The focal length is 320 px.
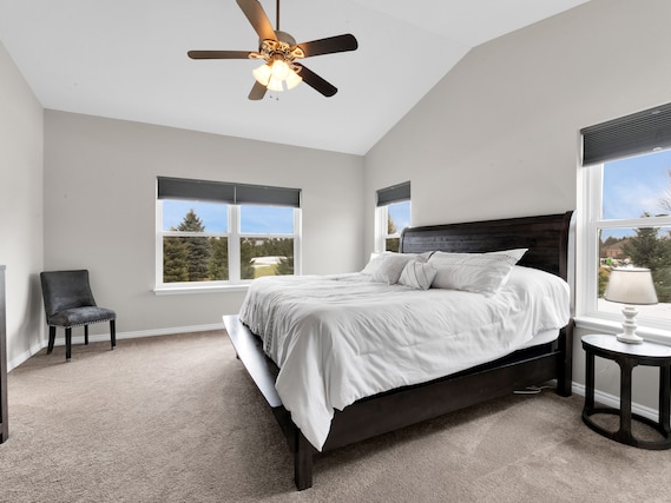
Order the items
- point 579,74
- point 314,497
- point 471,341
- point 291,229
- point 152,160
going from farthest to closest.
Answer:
point 291,229
point 152,160
point 579,74
point 471,341
point 314,497

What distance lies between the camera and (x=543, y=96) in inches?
108

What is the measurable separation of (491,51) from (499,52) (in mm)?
104

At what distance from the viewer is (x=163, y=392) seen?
2537 millimetres

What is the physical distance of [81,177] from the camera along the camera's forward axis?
148 inches

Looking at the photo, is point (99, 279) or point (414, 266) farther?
point (99, 279)

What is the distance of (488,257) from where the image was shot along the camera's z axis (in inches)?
103

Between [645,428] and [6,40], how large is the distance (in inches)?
228

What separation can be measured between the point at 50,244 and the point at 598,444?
17.4 feet

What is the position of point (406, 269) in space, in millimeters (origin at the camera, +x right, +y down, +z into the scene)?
(654, 162, 2913)

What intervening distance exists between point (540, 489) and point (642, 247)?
189 centimetres

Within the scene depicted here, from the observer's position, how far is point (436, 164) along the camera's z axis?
3.85m

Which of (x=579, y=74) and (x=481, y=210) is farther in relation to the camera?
(x=481, y=210)

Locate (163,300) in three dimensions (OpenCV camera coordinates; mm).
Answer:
(-2241, 644, 4119)

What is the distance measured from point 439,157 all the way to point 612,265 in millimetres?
2054

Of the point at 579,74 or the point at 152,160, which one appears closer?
the point at 579,74

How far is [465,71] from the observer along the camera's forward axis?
11.3 ft

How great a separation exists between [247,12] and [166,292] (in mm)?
3421

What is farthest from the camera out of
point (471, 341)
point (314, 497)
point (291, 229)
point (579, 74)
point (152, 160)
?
point (291, 229)

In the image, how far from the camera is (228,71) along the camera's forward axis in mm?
3303

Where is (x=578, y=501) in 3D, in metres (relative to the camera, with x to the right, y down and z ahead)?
(1.13, 1.16, 1.46)

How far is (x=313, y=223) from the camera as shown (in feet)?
16.3

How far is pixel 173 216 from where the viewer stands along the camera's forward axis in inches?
168
